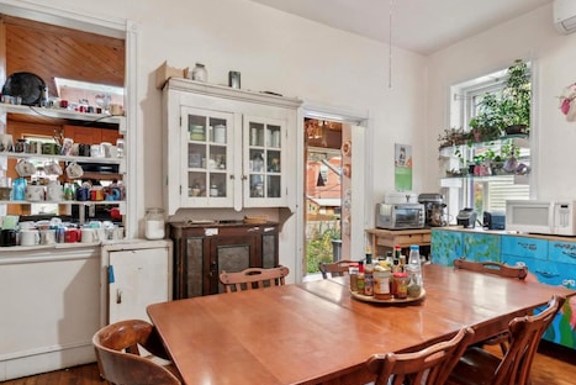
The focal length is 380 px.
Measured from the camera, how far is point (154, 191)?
125 inches

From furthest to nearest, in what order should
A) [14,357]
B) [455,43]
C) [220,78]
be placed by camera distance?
[455,43], [220,78], [14,357]

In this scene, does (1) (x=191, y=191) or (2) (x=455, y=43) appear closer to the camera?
(1) (x=191, y=191)

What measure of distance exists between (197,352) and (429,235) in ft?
10.9

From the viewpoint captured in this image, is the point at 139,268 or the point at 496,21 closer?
the point at 139,268

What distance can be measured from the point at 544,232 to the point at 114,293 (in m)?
3.29

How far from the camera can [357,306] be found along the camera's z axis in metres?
1.67

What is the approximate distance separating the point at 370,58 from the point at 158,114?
2400 millimetres

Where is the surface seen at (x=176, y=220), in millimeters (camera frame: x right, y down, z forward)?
(-893, 227, 3211)

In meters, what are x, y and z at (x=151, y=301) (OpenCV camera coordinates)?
(-0.99, 0.80, 2.90)

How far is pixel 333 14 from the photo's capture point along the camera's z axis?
3681mm

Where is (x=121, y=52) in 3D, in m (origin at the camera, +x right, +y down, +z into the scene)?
(-1.52, -1.30, 3.69)

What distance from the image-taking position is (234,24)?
3.50 meters

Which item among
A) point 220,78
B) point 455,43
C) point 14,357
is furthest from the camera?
point 455,43

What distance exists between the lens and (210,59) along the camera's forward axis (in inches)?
134

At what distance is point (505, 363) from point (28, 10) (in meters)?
3.55

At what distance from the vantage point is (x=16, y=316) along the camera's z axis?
9.02 ft

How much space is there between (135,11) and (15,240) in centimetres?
189

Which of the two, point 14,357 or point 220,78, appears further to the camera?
point 220,78

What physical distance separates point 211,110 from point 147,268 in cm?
130

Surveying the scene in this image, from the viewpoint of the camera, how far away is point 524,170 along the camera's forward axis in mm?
3426

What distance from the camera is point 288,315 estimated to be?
1.58m

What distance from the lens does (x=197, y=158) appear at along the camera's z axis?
3.10 metres
